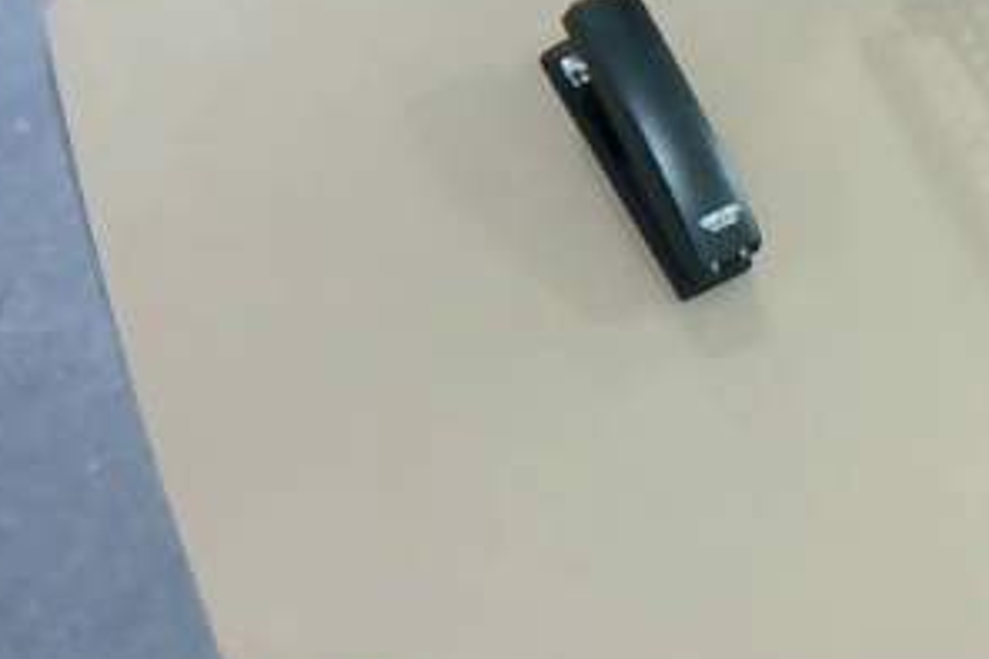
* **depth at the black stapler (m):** 0.436
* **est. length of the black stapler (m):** 0.116
